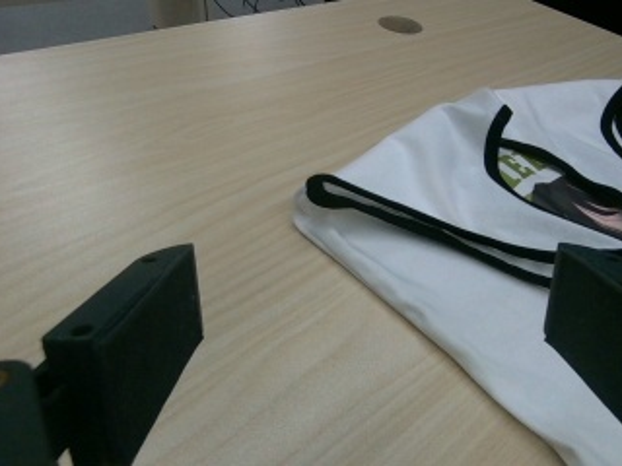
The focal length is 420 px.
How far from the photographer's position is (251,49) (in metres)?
0.380

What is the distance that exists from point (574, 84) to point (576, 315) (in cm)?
33.8

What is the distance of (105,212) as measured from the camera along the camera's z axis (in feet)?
0.763

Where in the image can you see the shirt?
(529, 212)

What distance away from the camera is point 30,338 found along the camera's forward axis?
180 mm

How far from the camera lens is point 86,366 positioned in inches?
2.47

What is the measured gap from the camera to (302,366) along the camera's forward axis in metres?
0.179

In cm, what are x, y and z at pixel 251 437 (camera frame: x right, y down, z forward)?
(-2.2, 7.6, 15.8)

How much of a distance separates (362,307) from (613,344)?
130mm

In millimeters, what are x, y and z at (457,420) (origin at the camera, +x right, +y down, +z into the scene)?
(59, 76, 166)

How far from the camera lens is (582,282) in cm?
8.3

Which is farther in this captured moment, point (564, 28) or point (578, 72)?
point (564, 28)

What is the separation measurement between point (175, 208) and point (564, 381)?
210 mm

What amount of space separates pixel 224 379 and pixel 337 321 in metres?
0.055

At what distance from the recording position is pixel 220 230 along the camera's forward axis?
0.751 ft

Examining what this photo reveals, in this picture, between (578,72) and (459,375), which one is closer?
(459,375)

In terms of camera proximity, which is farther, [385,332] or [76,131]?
[76,131]

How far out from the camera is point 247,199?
0.247 metres
